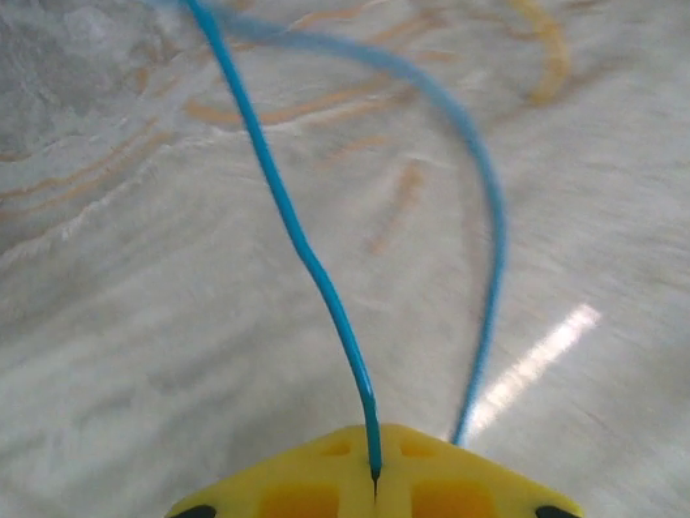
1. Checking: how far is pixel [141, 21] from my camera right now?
Its depth is about 10.9 cm.
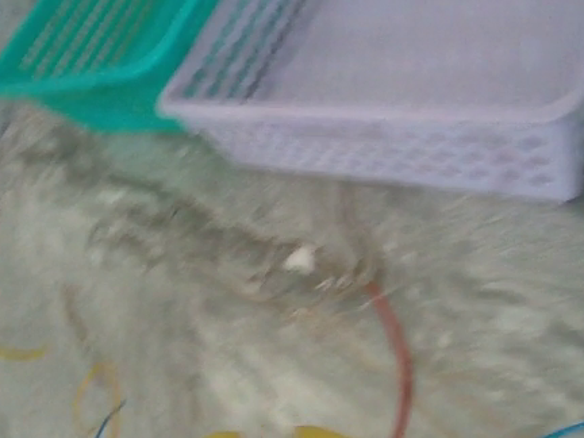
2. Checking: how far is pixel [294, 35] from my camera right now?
Its depth is about 44.8 cm.
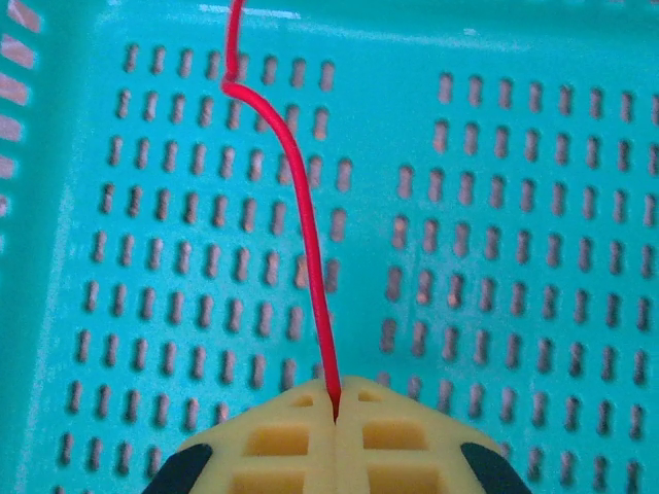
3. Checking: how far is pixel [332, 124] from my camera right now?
Its depth is about 12.1 cm.
